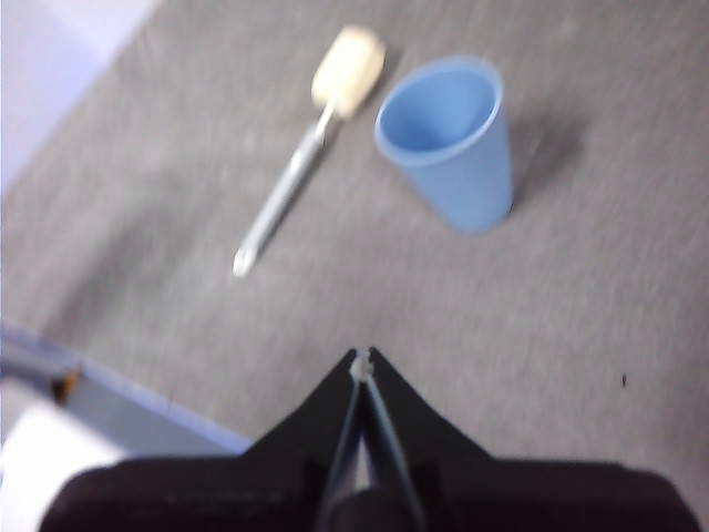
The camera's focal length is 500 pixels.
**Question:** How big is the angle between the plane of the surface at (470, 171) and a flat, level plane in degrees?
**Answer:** 82

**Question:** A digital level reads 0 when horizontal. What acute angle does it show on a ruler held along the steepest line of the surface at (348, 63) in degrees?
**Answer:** 30

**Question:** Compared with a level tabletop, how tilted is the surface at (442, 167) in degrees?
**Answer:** 82

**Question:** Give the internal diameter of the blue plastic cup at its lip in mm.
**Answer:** 76

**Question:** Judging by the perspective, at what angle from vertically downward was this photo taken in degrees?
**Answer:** 40

